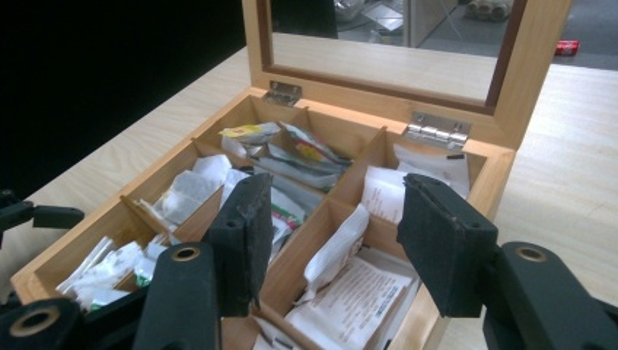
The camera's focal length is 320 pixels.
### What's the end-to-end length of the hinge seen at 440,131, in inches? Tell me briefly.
That's around 1.5 inches.

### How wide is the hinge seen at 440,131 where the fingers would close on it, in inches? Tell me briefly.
roughly 0.8 inches

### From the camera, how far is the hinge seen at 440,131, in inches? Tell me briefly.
It's roughly 8.1 inches from the lens.

